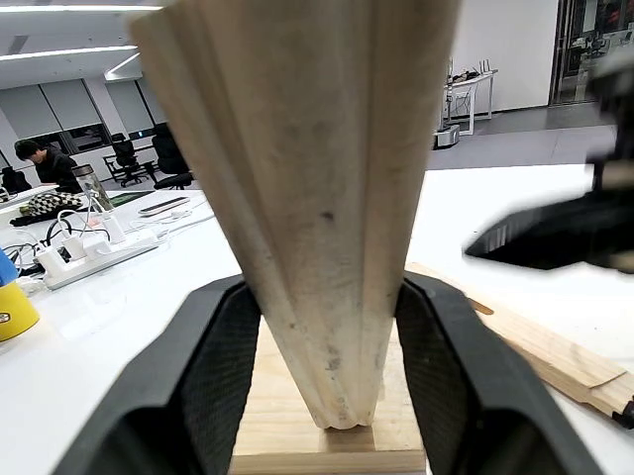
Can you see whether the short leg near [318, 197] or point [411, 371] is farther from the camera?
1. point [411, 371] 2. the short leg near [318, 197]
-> 1. point [411, 371]
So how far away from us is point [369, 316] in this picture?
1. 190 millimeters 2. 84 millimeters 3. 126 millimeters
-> 2. 84 millimeters
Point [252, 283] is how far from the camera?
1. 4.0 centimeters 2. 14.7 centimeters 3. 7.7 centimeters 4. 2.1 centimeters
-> 3. 7.7 centimeters
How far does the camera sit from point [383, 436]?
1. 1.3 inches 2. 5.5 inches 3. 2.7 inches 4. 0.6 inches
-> 2. 5.5 inches
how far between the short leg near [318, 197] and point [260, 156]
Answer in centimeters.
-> 1.3 centimeters
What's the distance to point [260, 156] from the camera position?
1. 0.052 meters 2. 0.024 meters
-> 1. 0.052 meters
